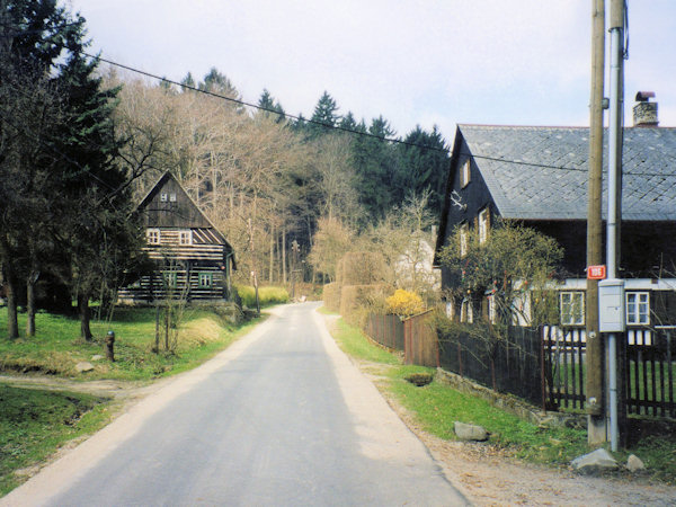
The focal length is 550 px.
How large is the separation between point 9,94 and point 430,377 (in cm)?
1594

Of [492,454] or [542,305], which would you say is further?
[542,305]

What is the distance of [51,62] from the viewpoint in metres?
24.0

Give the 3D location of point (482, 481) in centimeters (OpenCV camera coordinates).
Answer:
(167, 264, 641)

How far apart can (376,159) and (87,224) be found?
48381mm

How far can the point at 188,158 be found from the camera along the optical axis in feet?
144

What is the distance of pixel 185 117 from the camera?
145ft

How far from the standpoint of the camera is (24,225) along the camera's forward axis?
60.1ft

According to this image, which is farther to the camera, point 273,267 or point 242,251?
point 273,267

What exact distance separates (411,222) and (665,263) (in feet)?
97.6

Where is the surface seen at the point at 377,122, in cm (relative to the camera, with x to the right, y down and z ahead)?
(498, -1634, 6900)

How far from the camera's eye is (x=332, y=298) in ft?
163

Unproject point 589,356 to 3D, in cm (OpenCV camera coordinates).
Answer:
(358, 146, 788)

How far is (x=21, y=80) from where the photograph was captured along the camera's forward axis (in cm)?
1889

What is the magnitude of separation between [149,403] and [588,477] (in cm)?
828

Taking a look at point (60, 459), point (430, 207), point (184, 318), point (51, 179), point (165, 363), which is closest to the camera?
point (60, 459)

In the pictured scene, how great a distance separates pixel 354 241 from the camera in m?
61.0

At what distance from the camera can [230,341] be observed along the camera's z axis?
26094 mm

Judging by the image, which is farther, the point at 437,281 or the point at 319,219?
the point at 319,219

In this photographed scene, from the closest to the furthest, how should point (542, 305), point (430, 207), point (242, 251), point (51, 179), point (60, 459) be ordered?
point (60, 459), point (542, 305), point (51, 179), point (242, 251), point (430, 207)

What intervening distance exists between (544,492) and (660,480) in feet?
5.02

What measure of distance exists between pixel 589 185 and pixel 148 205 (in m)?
32.4

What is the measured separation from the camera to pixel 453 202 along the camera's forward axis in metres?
25.8
